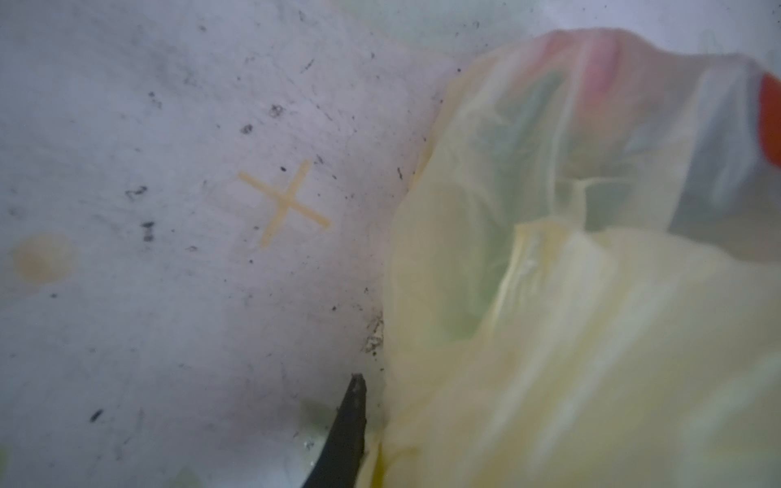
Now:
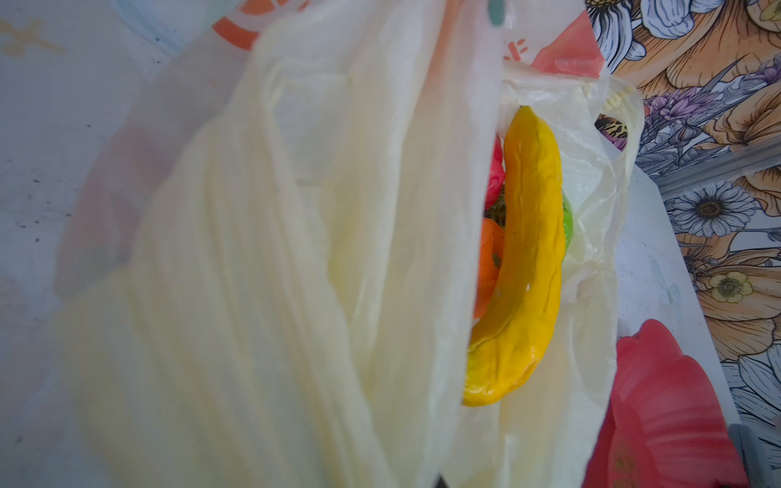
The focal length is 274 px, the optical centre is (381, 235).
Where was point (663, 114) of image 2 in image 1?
out of view
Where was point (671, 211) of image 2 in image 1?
out of view
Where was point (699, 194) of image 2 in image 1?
out of view
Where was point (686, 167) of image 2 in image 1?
out of view
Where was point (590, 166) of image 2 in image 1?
out of view
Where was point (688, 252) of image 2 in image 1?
out of view
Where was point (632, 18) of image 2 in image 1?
out of view
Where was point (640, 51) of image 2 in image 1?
out of view
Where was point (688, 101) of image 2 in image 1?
out of view
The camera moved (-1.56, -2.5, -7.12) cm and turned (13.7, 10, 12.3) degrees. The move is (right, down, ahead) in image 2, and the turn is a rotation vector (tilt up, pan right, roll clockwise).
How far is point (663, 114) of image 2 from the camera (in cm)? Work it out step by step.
Match in image 1: out of view, so can't triangulate
Depth: about 53.2 cm
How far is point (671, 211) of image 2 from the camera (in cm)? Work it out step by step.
Match in image 1: out of view, so can't triangulate
Depth: about 69.1 cm
